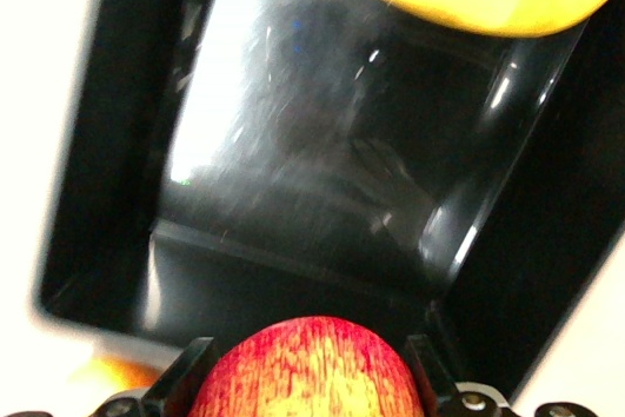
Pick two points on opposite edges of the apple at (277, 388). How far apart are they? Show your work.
Physical span ≈ 5.7 cm
Edge pixels: (201, 388), (414, 388)
Span in pixels = 414 − 201 = 213 px
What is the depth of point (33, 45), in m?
0.250
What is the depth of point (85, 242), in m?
0.224
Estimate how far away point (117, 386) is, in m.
0.294
